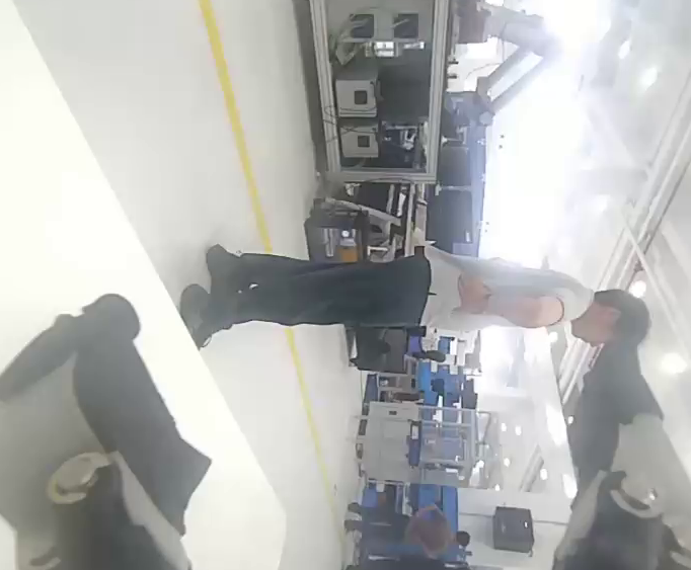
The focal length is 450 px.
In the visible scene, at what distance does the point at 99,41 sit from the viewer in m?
1.301

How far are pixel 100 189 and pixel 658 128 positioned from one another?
581.8 cm

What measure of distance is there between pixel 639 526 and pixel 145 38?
1.741m

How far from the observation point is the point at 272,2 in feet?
8.050

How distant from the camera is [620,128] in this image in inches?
208.67

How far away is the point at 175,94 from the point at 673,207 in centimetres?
494.1

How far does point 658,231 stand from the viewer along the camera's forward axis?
4.676 metres

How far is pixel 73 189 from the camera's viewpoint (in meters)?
0.345

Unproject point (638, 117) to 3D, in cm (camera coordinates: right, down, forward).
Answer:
(332.3, -184.6, 506.1)

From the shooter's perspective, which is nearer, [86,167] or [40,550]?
[40,550]

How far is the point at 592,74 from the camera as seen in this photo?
5.698 m

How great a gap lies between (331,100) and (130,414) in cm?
305.5

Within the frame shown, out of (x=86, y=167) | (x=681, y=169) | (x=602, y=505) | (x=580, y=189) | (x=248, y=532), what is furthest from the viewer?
(x=580, y=189)

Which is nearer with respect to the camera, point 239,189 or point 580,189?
point 239,189

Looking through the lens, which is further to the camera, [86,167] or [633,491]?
[86,167]

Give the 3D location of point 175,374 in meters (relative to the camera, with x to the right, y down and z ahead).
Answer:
(-0.175, 0.097, 0.481)

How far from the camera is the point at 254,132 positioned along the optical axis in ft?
7.523

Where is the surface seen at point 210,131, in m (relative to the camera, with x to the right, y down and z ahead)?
(-0.521, -0.592, 1.907)

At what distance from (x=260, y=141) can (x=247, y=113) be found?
0.193m

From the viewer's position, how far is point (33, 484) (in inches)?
3.18

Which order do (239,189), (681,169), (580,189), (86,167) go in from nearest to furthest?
(86,167), (239,189), (681,169), (580,189)

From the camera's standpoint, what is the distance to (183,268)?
174.0cm

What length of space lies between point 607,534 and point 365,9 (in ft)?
9.884
